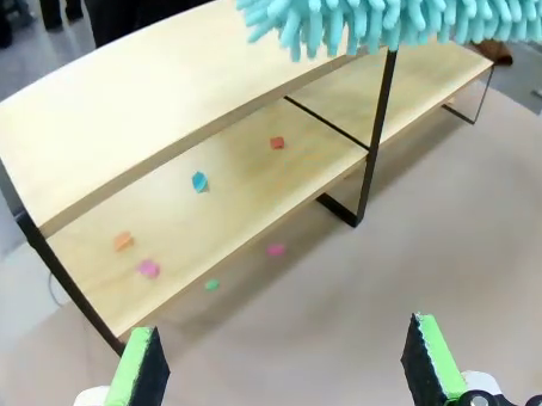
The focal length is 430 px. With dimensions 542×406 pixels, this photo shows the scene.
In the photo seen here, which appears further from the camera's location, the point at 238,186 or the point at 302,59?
the point at 238,186

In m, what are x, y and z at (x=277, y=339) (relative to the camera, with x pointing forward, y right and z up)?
(0.570, 0.008, -0.186)

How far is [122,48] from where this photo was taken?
0.42m

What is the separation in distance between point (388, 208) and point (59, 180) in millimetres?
553

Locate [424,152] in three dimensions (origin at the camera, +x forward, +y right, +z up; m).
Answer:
(0.808, 0.299, 0.101)

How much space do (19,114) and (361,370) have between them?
1.655ft

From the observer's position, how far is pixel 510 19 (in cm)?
22.4

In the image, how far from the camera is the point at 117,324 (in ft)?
1.36

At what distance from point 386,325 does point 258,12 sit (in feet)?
1.56

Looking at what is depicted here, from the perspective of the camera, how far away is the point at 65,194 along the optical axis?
0.946ft

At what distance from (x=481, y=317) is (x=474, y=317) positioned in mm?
12

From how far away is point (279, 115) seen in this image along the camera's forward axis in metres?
0.63

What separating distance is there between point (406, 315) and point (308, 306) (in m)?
0.14

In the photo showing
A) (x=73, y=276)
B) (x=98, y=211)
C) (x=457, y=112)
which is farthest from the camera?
(x=457, y=112)

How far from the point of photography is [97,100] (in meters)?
0.36

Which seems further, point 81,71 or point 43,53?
point 43,53

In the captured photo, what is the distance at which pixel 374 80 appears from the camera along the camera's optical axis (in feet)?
2.26

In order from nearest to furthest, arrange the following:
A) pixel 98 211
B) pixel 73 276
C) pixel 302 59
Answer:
pixel 302 59 < pixel 73 276 < pixel 98 211

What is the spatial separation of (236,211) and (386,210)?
1.024 ft

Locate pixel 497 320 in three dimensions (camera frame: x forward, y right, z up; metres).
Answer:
(0.572, 0.339, -0.174)

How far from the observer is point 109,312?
0.42m

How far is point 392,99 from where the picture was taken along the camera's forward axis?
0.65 metres
